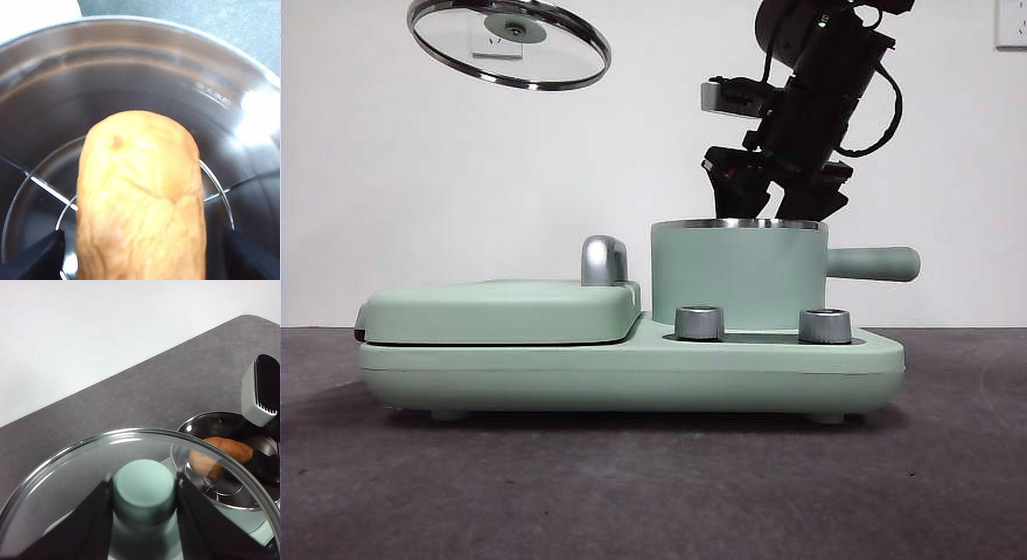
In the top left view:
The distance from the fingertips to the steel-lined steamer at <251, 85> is 6.8 cm.
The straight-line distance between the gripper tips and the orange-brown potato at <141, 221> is 2.4 cm.
